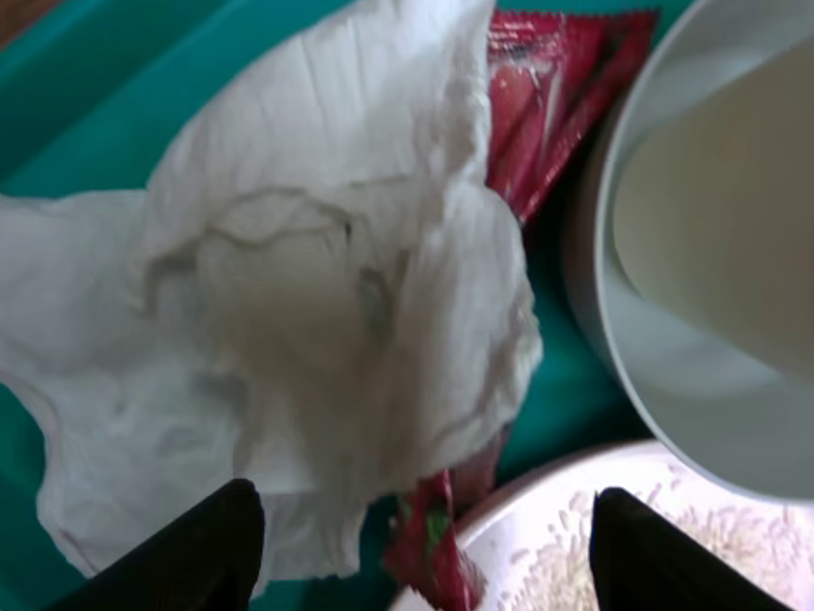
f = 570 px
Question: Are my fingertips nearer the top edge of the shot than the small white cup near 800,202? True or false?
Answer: false

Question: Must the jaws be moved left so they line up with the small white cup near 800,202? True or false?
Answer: false

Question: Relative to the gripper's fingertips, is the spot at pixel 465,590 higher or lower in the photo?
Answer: lower

